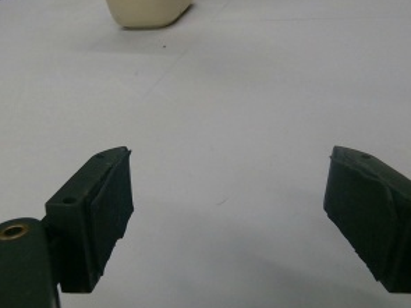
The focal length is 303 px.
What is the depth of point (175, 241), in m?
0.142
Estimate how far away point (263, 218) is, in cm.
14.2
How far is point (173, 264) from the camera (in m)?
0.135
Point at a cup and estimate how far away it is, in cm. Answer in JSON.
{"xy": [147, 7], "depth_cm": 30.4}
